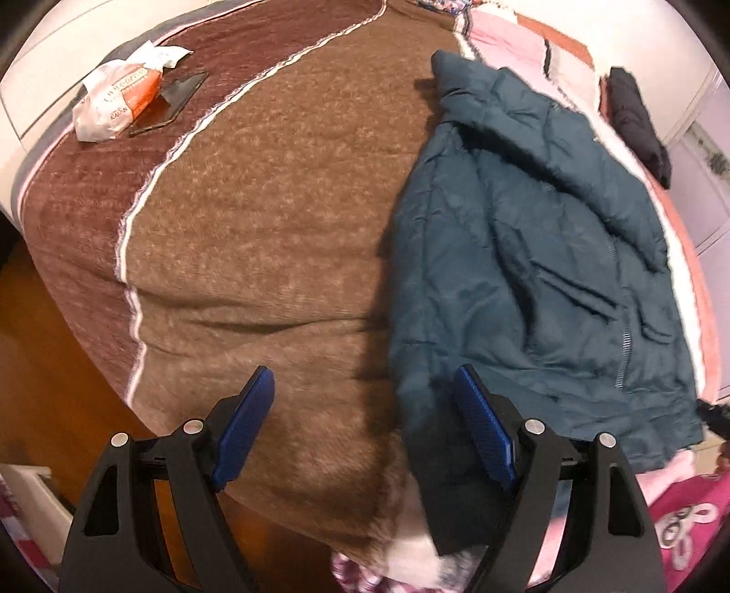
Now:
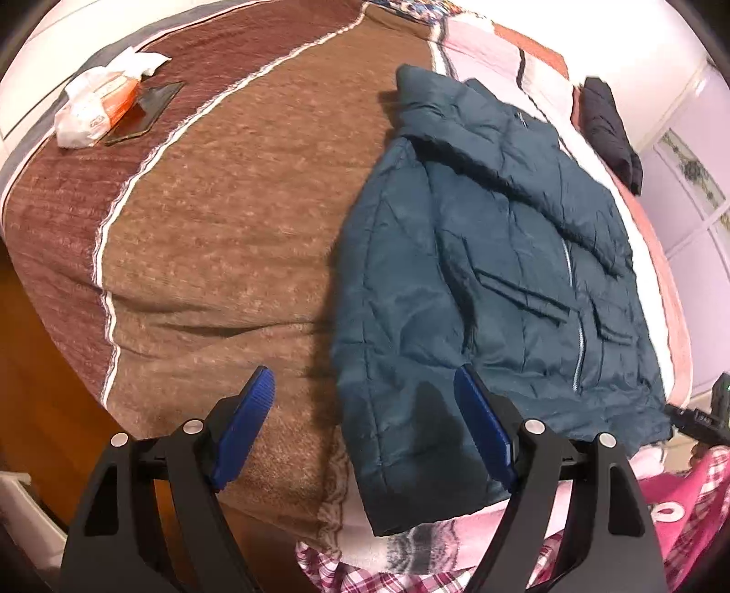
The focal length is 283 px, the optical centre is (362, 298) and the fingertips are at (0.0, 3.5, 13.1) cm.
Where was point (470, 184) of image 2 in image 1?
[518, 173]
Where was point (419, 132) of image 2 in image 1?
[464, 118]
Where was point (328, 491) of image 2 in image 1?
[380, 505]
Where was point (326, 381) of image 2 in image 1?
[381, 384]
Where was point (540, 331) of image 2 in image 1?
[593, 329]
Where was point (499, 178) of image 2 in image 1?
[546, 167]
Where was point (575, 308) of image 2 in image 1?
[623, 305]
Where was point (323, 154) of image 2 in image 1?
[364, 140]
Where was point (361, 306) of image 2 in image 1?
[421, 301]
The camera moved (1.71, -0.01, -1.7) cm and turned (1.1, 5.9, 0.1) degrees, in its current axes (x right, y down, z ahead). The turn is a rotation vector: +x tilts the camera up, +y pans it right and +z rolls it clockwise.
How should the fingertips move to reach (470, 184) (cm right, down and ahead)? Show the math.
Same point in image 1: (518, 173)
Lens distortion: too large to triangulate
Depth by eye ≈ 25.8 cm
Right of the camera ≈ 11.1 cm
Down from the camera ≈ -11.7 cm
Offset = (right, down, depth) − fingertips = (11.1, -11.7, 25.8) − (0.0, 3.5, 13.1) = (11.1, -15.2, 12.7) cm
Would the fingertips close on that exact spot? no
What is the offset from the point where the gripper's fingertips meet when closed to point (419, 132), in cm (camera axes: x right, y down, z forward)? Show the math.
Same point in image 1: (464, 118)
Lens distortion: too large to triangulate
Depth by eye ≈ 26.3 cm
Right of the camera ≈ 6.2 cm
Down from the camera ≈ -18.0 cm
Offset = (right, down, depth) − fingertips = (6.2, -18.0, 26.3) − (0.0, 3.5, 13.1) = (6.2, -21.5, 13.2) cm
Would the fingertips close on that exact spot? no
